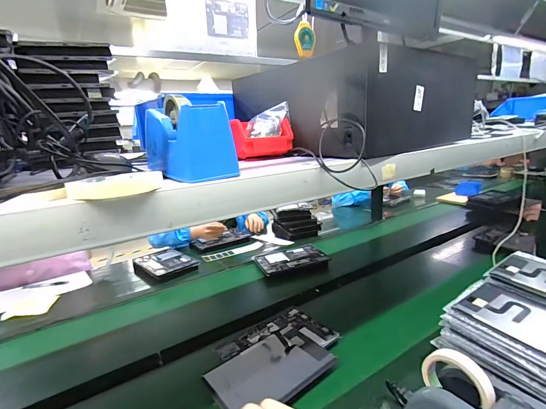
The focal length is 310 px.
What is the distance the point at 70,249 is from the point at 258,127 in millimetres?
457

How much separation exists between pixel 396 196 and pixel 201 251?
133.9 cm

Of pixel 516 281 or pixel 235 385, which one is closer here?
pixel 235 385

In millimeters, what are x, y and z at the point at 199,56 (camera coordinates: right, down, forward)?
(-252, -510, 1055)

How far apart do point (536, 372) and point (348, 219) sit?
1490mm

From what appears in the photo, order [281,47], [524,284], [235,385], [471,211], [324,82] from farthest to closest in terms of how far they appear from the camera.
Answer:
[471,211] > [281,47] > [524,284] > [235,385] > [324,82]

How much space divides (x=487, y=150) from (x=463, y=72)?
0.504 m

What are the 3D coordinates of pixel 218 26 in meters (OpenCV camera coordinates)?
(-0.183, -0.602, 1.036)

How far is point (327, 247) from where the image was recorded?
4.832 ft

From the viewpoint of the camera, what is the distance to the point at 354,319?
1625mm

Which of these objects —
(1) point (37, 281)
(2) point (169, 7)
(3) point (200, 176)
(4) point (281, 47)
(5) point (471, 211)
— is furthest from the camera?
(5) point (471, 211)

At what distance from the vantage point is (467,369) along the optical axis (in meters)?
0.451

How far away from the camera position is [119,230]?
1.056 ft

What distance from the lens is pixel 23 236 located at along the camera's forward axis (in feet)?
0.923

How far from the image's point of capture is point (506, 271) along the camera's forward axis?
74.8cm

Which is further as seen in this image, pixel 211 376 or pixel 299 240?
pixel 299 240

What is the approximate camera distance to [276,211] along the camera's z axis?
1.458 meters

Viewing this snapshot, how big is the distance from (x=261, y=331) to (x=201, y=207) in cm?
51.0

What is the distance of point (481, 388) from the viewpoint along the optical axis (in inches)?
17.19

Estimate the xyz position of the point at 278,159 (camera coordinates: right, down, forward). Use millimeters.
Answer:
(12, -91, 619)

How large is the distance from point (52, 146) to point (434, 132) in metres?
0.640

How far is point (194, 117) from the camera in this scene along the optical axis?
365 millimetres

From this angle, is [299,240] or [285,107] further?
[299,240]
